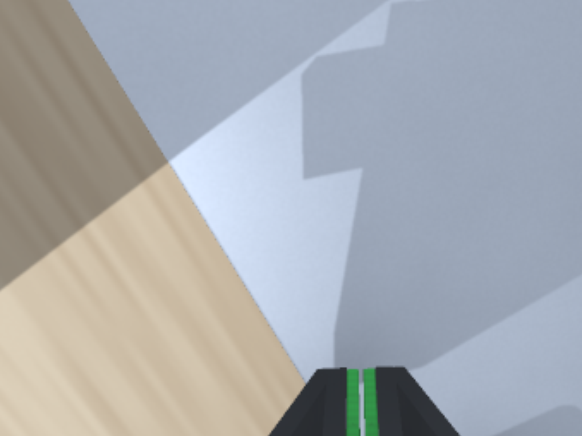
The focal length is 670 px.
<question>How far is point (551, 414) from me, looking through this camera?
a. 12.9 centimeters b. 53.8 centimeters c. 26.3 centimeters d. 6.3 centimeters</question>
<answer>a</answer>
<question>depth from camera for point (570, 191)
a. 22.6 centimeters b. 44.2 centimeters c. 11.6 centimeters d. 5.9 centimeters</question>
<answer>c</answer>
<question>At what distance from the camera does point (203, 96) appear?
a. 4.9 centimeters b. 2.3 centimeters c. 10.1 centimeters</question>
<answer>c</answer>
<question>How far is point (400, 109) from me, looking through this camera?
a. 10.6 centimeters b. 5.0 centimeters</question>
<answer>a</answer>
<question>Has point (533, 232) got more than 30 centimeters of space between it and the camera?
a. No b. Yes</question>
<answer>a</answer>
